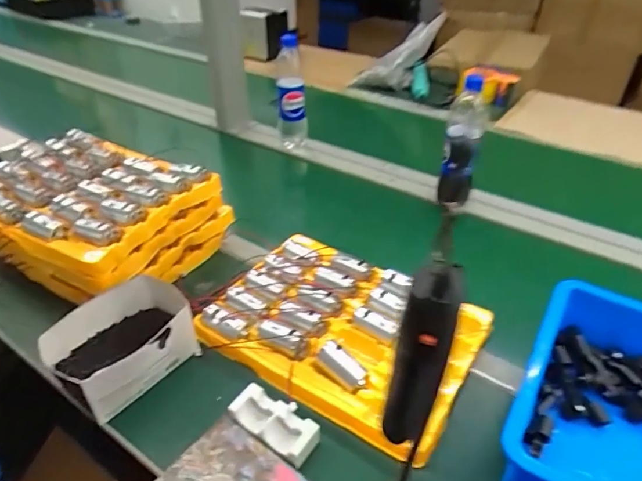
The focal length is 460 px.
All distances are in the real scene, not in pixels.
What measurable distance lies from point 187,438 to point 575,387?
0.44 m

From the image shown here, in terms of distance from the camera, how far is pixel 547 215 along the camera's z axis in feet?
2.74

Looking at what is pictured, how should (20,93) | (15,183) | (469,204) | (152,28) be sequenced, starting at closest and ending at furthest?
(15,183), (469,204), (20,93), (152,28)

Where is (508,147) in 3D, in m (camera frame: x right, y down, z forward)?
(0.468, -0.233, 1.156)

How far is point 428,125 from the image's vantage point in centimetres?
127.3

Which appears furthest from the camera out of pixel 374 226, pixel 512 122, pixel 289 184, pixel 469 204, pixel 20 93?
pixel 20 93

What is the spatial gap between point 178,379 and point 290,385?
138mm

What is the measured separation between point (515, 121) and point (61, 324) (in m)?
1.15

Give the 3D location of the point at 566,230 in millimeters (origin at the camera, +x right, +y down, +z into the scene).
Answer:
(433, -17, 815)

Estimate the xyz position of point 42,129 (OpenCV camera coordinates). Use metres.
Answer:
(-0.954, -0.380, 1.594)

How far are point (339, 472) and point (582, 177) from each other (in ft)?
3.15

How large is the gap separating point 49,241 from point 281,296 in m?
0.30

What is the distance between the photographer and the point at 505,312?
0.90 metres

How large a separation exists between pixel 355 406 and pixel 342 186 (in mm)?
579

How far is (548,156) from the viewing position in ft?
3.71

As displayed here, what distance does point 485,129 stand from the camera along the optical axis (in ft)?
3.97

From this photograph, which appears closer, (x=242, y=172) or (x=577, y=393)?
(x=577, y=393)

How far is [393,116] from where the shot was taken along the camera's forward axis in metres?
1.31

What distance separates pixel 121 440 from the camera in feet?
1.65

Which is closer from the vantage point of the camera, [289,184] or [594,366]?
[594,366]

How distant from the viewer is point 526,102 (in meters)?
1.31

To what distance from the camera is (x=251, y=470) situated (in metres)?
0.46
